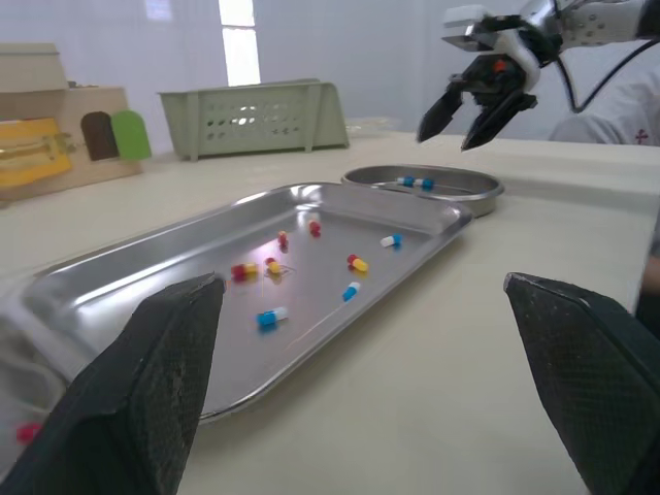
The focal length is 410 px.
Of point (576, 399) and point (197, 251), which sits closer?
point (576, 399)

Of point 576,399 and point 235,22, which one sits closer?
point 576,399

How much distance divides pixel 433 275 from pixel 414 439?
139 millimetres

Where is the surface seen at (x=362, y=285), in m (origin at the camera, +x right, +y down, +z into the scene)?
(0.017, 0.024, 0.273)

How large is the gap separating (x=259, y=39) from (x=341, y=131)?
17.61 inches

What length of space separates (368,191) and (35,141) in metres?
0.43

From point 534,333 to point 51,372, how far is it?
0.627 feet

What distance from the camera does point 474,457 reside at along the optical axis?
0.484ft

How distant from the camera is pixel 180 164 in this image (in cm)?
67.5

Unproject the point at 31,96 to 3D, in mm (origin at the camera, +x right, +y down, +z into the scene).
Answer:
(-380, -190, 493)

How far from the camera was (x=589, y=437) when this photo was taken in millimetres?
71

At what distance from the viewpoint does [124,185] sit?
1.865ft

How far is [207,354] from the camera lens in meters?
0.09

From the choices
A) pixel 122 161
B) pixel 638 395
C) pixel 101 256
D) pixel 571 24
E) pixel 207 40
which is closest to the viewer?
pixel 638 395

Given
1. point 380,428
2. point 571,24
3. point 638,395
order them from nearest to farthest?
point 638,395 < point 380,428 < point 571,24

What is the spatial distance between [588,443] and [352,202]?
1.133ft

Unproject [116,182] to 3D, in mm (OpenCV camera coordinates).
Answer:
(-326, -100, 591)

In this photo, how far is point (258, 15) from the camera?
949mm

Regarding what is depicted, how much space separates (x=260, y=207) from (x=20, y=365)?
24.3 cm

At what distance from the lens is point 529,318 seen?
0.304 feet

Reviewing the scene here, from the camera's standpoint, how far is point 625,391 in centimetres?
6.3

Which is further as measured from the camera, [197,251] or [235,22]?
[235,22]

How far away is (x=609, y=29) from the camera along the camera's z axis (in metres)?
0.39
